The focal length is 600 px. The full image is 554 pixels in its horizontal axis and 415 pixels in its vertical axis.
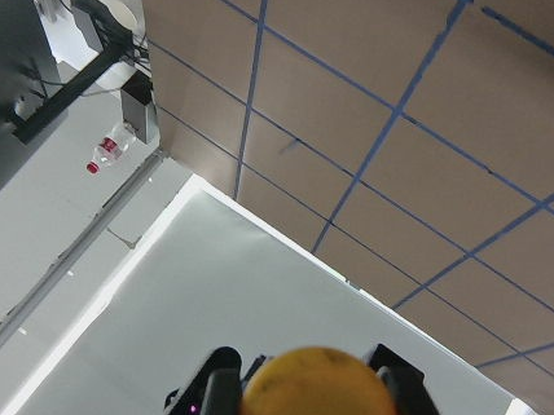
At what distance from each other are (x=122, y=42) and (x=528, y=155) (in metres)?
0.922

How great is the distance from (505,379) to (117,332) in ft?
5.357

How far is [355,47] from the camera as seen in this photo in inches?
31.86

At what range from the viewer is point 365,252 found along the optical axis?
132.1 cm

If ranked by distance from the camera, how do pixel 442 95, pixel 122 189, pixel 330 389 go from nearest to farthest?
pixel 330 389 < pixel 442 95 < pixel 122 189

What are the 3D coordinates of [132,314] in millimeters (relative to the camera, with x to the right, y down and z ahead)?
(-611, 454, 2556)

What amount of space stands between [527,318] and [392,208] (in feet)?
1.084

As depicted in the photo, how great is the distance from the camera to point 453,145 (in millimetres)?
856

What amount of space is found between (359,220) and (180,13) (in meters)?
0.528

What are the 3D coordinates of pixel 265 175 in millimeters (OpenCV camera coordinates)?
(-24, -70, 1307)

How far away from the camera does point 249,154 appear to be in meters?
1.278

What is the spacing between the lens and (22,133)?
1.255 metres

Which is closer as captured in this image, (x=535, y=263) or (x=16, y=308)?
(x=535, y=263)

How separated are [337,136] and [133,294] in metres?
1.796

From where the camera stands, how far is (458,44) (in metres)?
0.700

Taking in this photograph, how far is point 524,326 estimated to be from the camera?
1163 millimetres

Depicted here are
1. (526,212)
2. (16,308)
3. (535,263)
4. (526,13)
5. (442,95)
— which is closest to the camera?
(526,13)

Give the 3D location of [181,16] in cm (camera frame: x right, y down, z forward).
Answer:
(-15.9, -32.1, 99.8)

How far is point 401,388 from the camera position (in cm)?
14.6

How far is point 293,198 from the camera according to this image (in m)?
1.325

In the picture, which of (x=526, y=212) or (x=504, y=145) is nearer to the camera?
(x=504, y=145)

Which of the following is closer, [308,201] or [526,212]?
[526,212]

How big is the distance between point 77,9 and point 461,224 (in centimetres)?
95.5
